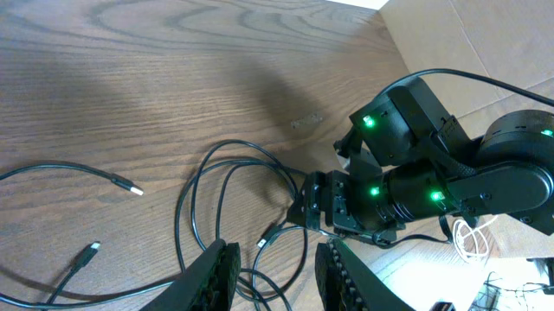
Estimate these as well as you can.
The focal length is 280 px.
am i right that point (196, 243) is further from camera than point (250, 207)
no

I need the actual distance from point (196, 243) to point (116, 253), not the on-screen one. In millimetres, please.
Around 86 mm.

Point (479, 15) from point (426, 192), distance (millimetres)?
Estimated: 686 mm.

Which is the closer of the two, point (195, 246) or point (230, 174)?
Point (195, 246) is closer to the camera.

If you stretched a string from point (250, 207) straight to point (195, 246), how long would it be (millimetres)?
92 mm

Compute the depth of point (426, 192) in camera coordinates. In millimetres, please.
Roughly 246 mm.

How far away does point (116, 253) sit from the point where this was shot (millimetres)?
293 mm from the camera.

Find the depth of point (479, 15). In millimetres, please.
686 mm from the camera.

